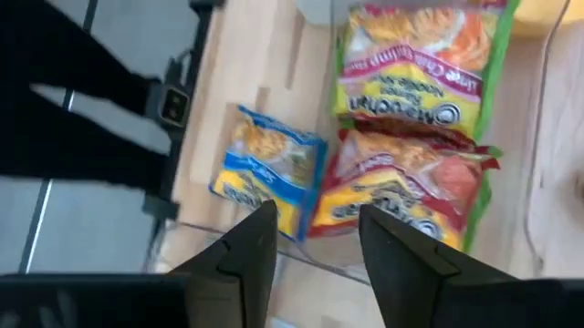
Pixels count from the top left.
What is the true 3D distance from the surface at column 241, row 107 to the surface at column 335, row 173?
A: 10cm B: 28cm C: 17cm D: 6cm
C
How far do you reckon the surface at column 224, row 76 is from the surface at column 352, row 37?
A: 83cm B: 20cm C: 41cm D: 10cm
B
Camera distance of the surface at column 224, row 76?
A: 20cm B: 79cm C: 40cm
C
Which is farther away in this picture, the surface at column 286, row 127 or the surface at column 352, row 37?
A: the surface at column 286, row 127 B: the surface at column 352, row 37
A
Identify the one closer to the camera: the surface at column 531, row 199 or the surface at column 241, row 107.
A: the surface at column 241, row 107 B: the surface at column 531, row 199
B
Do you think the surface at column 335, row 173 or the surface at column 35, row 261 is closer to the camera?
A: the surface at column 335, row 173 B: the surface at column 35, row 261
A
